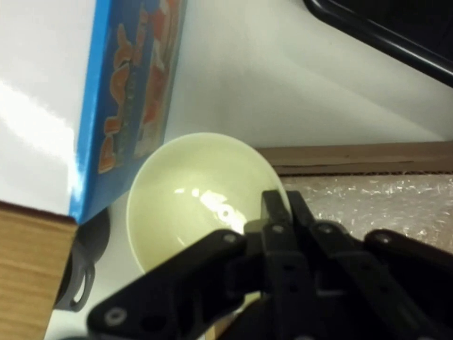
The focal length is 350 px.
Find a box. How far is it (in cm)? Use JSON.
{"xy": [85, 53], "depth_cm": 14.8}
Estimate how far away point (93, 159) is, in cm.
15.9
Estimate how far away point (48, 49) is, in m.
0.148
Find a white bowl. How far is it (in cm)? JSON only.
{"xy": [205, 177], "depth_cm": 18.9}
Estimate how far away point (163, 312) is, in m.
0.089
